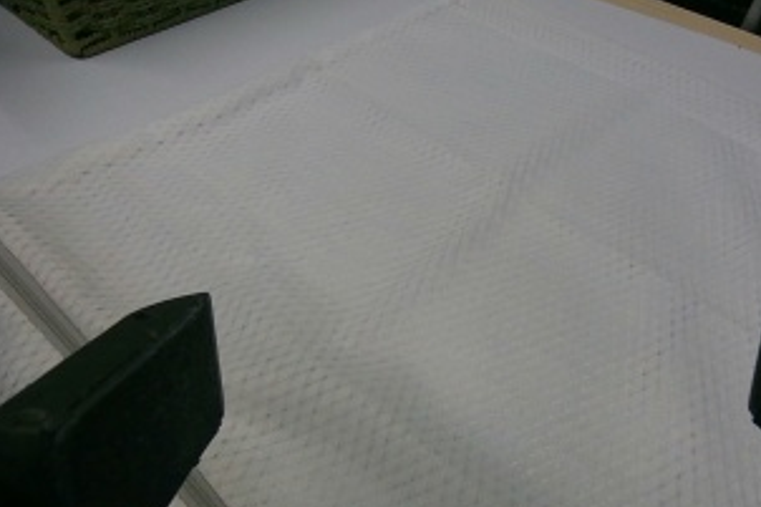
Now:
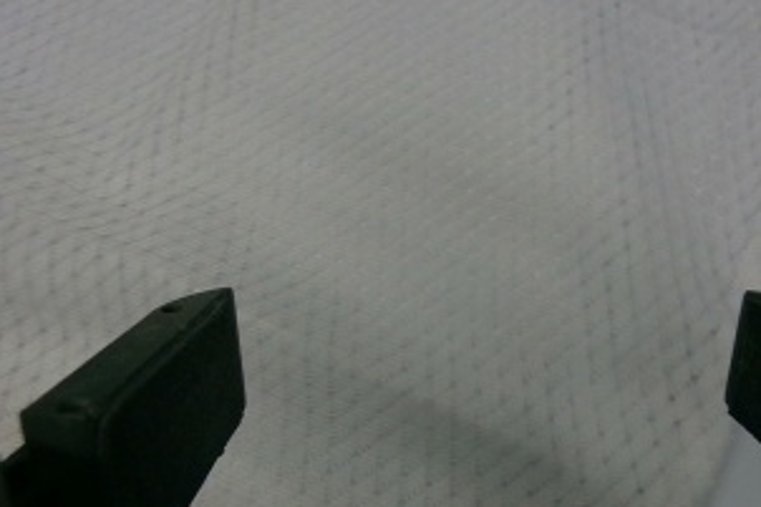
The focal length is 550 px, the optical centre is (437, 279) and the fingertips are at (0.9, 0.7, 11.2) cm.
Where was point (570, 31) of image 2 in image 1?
[662, 314]
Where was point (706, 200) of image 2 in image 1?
[753, 450]
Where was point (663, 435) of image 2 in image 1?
out of view
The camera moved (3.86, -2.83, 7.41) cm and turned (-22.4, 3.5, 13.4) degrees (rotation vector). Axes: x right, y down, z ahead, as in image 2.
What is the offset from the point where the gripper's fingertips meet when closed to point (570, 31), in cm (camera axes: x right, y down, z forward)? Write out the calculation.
In image 1: (662, 314)
Lens distortion: small
With the camera's turn undone = (662, 314) rotated by (22.4, -3.5, -13.4) degrees = (614, 42)
Parallax in x = 614 - 570 = 44 px
Pixels from centre = 614 - 437 = 177 px
Depth = (focal length * move right - pixels from centre * move ahead) / parallax = (550 * 3.86 - 177 * 7.41) / 44 = (2123 - 1311.57) / 44 = 811.43 / 44 = 18.4 cm
Right of the camera = (x - centre x) * depth / focal length = (570 - 437) * 18.4 / 550 = 4.4 cm
Down from the camera = (y - centre y) * depth / focal length = (31 - 279) * 18.4 / 550 = -8.3 cm
From the fingertips = (right, down, depth) - fingertips = (4.4, -8.3, 18.4) - (0.9, 0.7, 11.2) = (3.5, -9.0, 7.2) cm
Is that point where the fingertips would close? no
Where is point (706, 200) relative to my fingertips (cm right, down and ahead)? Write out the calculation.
In image 1: (753, 450)
Lens distortion: small
With the camera's turn undone = (753, 450) rotated by (22.4, -3.5, -13.4) degrees = (710, 160)
Parallax in y = 160 - 200 = -40 px
Pixels from centre = 160 - 279 = -119 px
Depth = (focal length * move down - pixels from centre * move ahead) / parallax = (550 * (-2.83) - (-119) * 7.41) / (-40) = (-1556.5 - (-881.79)) / (-40) = -674.71 / (-40) = 16.9 cm
Right of the camera = (x - centre x) * depth / focal length = (706 - 437) * 16.9 / 550 = 8.3 cm
Down from the camera = (y - centre y) * depth / focal length = (200 - 279) * 16.9 / 550 = -2.4 cm
From the fingertips = (right, down, depth) - fingertips = (8.3, -2.4, 16.9) - (0.9, 0.7, 11.2) = (7.4, -3.1, 5.7) cm
Is that point where the fingertips would close? no
